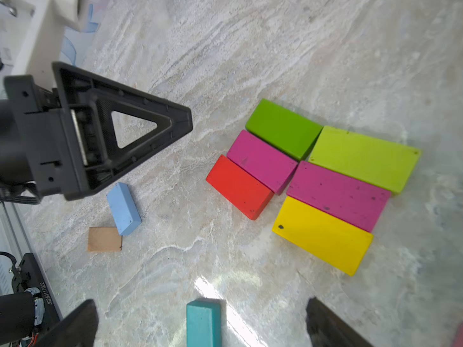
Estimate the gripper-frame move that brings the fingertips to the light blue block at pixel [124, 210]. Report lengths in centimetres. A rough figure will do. You'd move 10 cm left, 5 cm down and 16 cm forward.
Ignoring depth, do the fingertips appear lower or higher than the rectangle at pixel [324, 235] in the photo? The fingertips are lower in the photo.
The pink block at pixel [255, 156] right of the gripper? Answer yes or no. yes
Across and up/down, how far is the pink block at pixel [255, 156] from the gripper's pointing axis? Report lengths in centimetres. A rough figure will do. The in-plane displacement from the gripper axis to the pink block at pixel [255, 156] amounts to 4 cm right and 3 cm up.
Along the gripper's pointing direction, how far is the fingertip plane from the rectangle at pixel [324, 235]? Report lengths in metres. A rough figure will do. Approx. 0.06 m.
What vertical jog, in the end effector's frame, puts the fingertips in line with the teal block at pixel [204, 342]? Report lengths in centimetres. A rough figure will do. The gripper's vertical error to the teal block at pixel [204, 342], expressed in its own frame, is 11 cm down.
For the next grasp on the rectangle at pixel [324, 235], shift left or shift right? For the rectangle at pixel [324, 235], it's right.
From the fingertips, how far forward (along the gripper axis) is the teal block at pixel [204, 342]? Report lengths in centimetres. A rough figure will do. It's 5 cm.
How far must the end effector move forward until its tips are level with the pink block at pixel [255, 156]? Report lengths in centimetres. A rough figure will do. 12 cm from the fingertips.
